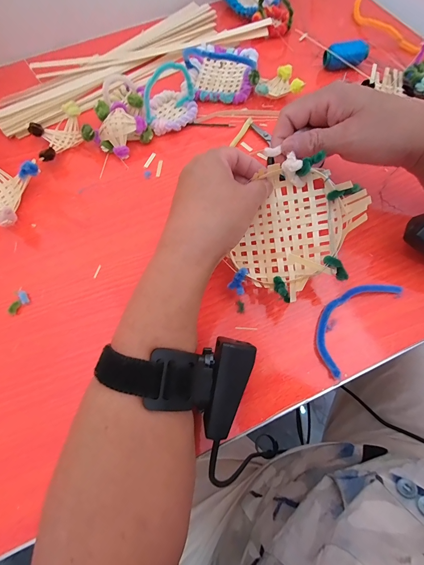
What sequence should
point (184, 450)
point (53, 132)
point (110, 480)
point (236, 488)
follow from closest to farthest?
point (110, 480)
point (184, 450)
point (53, 132)
point (236, 488)

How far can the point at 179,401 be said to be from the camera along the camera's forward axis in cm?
16.7

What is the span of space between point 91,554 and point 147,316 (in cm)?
12.1

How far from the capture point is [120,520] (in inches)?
5.69

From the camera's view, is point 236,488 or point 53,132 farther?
point 236,488

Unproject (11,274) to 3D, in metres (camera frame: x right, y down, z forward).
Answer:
(-0.209, -0.009, 0.287)

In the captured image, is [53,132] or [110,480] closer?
[110,480]

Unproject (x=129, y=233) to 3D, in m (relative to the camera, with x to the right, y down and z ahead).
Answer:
(-0.090, -0.054, 0.299)

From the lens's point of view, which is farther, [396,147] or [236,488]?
[236,488]

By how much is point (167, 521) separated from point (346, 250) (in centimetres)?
26.4

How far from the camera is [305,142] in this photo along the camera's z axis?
24.3cm

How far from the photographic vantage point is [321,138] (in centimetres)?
23.3

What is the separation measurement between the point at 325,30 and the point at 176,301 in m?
0.59

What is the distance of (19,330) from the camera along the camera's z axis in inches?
10.43

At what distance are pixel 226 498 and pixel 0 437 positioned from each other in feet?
1.00

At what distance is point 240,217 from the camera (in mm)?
196

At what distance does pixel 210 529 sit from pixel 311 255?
0.39 meters

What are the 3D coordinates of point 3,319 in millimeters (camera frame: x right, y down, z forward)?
(-204, 36, 268)

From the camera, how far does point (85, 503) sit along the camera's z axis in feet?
0.47

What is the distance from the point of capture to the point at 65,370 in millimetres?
249

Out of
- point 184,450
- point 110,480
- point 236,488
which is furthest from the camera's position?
point 236,488

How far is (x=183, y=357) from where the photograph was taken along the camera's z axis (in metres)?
0.17

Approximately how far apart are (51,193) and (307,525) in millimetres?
423
